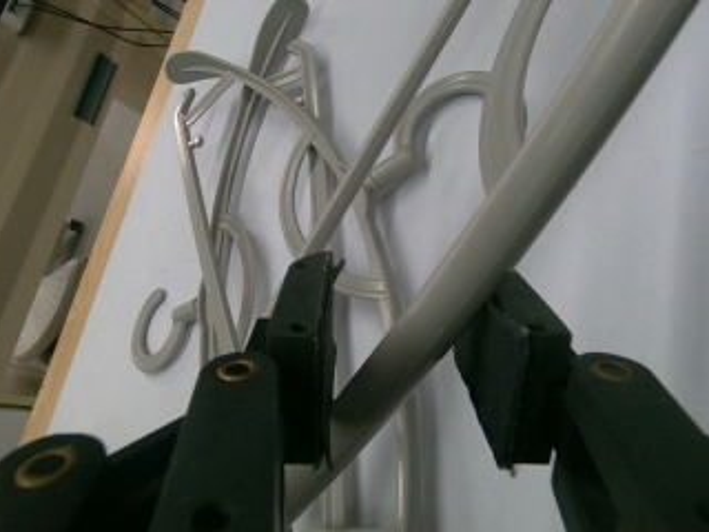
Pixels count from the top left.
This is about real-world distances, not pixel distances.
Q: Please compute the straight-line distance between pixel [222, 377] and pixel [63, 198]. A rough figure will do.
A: 153 cm.
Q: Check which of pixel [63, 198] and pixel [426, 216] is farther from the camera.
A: Pixel [63, 198].
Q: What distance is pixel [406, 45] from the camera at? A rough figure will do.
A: 28 cm.
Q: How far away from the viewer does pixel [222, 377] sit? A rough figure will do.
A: 7 cm.
